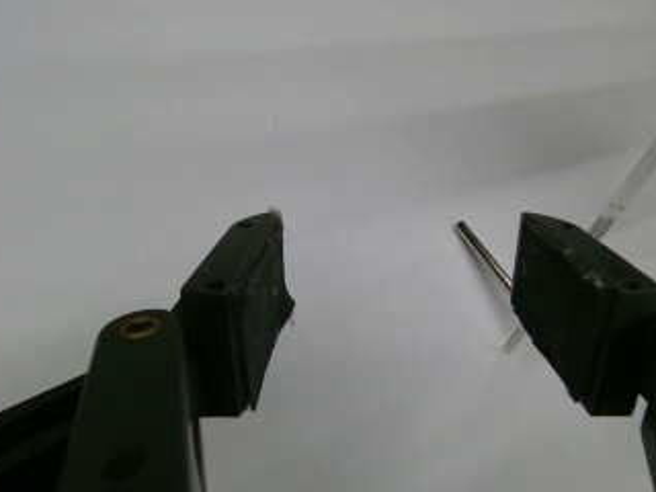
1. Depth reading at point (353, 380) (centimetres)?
Maybe 18.0 cm.
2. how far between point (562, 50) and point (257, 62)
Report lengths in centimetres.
About 26.0 cm apart.
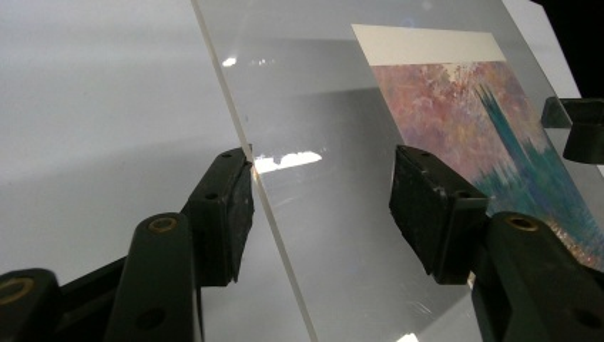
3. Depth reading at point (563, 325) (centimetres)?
Maybe 4.6 cm.
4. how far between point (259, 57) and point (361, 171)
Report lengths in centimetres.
About 7.6 cm apart.
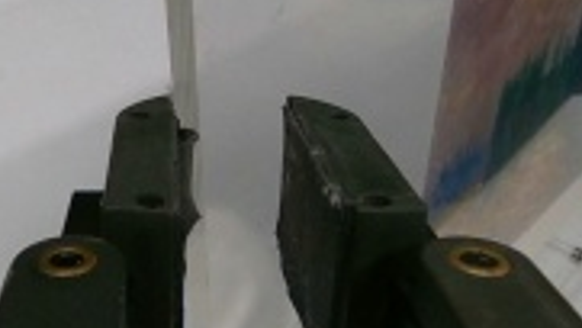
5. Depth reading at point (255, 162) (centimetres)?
Maybe 11.3 cm.
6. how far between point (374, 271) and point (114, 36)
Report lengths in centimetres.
About 30.4 cm apart.
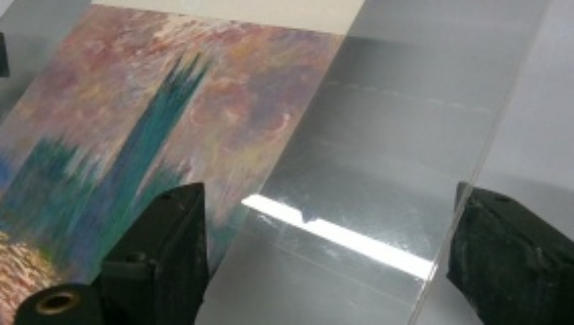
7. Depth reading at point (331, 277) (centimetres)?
Maybe 13.5 cm.
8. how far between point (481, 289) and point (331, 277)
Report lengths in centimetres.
About 5.6 cm apart.
